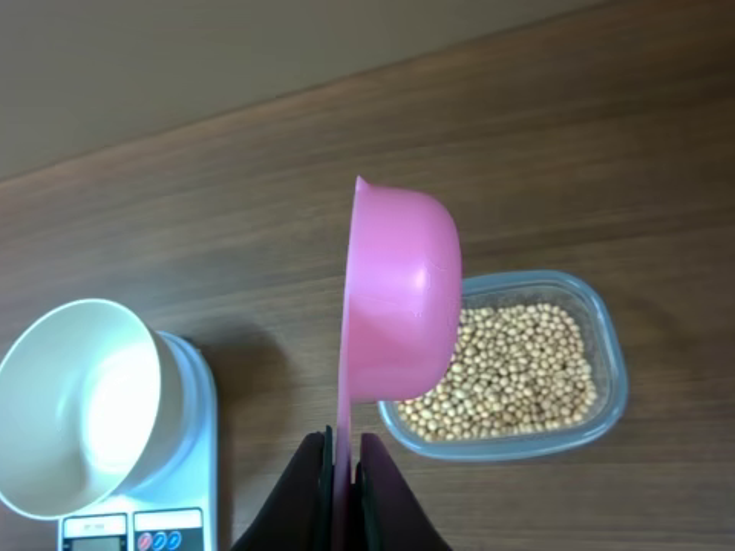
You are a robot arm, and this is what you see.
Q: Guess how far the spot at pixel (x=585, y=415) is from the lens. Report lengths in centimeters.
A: The depth is 34.0cm.
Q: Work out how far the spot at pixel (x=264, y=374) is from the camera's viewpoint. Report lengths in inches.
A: Approximately 17.8in.
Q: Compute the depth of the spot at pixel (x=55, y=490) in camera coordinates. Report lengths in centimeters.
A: 38.5cm or so.
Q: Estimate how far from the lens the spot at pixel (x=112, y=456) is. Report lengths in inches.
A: The spot at pixel (x=112, y=456) sits about 16.5in away.
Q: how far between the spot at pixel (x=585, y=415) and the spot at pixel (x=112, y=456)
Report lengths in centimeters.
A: Around 38.3cm, point to point.
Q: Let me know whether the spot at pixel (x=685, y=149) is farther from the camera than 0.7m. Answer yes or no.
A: no
